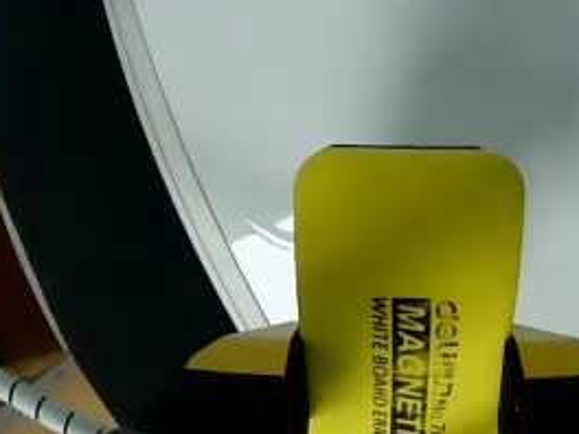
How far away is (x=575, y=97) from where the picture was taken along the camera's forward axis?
7.08 inches

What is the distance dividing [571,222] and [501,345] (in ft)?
0.459

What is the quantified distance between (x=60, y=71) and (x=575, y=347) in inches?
10.72

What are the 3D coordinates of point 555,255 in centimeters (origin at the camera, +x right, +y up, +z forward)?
(12.7, -2.3, 19.7)

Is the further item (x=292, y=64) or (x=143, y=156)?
(x=143, y=156)

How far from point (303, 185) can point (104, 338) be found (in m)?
0.228

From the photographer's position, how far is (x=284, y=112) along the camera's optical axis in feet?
0.695

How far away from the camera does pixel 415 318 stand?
0.299 feet

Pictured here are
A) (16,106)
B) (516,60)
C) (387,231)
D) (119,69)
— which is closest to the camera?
(387,231)

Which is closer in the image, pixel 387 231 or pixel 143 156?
pixel 387 231

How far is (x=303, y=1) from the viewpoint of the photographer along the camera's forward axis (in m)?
0.199

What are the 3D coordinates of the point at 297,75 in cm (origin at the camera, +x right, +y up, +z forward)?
(0.2, 6.5, 20.7)

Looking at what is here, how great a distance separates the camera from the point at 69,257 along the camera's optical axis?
0.854 feet

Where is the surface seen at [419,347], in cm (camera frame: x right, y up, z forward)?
(2.6, -2.8, 9.2)

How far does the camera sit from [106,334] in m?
0.265

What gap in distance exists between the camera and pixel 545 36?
17.7 cm

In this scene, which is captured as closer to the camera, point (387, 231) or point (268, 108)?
point (387, 231)

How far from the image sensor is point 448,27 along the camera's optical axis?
18.7 centimetres

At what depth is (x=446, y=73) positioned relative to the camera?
0.629 ft

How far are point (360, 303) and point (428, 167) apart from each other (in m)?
0.031

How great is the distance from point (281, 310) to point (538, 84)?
0.167 metres

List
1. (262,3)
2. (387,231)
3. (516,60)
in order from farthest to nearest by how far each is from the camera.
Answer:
(262,3) > (516,60) > (387,231)
